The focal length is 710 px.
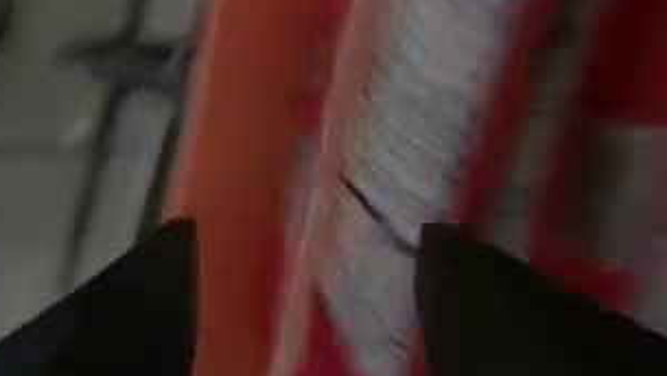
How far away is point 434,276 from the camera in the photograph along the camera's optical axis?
3.89 inches

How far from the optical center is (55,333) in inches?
2.62

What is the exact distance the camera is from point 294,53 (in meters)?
0.184

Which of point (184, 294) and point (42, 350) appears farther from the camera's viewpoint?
point (184, 294)

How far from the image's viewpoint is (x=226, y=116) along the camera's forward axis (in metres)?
0.179

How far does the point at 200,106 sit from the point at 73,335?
0.374ft

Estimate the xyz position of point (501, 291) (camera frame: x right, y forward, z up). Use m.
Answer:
(0.018, 0.082, -0.011)

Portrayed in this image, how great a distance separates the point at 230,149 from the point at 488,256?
0.342 ft

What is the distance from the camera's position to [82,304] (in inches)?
2.87

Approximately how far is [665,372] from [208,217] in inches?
5.49

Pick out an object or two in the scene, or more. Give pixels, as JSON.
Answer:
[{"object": "bags", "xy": [600, 62]}]

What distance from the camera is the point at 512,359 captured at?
0.079 metres

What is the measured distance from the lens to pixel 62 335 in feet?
0.217

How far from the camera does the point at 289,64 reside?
18.4cm

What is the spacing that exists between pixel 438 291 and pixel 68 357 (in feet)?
0.168

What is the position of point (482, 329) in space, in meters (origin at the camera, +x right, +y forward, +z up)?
(0.017, 0.086, -0.016)
